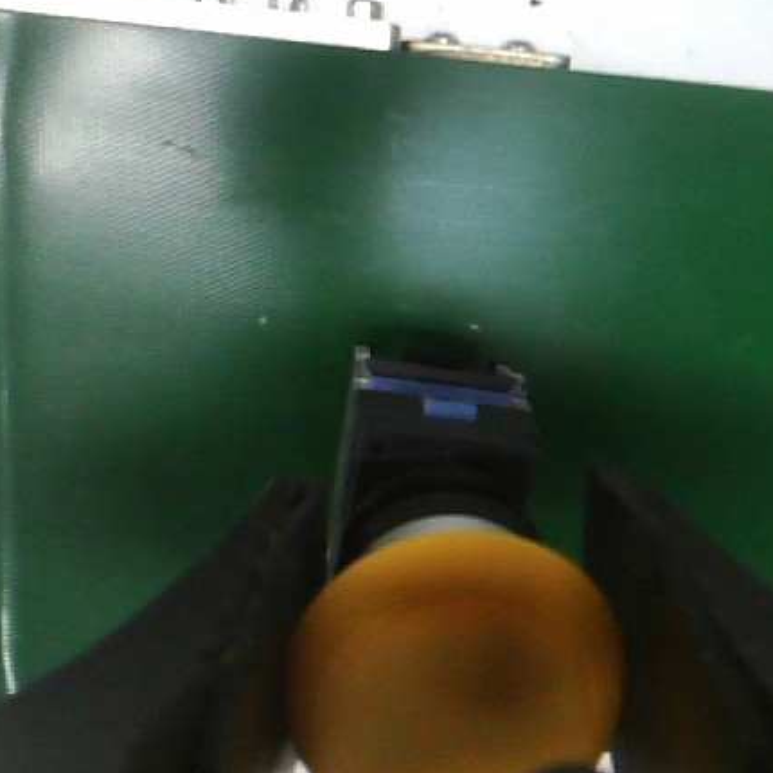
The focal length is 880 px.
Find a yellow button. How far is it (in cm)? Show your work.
Pixel: (455, 662)
Edge pixels: (292, 668), (622, 668)
Size in the image = 622 − 292 = 330 px
Real size ≈ 3.8 cm
Distance from the camera = focal length × real size / size in the image = 880 × 3.8 / 330 = 10.1 cm
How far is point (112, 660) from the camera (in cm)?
7.6
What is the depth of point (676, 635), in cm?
9.1
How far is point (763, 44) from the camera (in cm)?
24.3
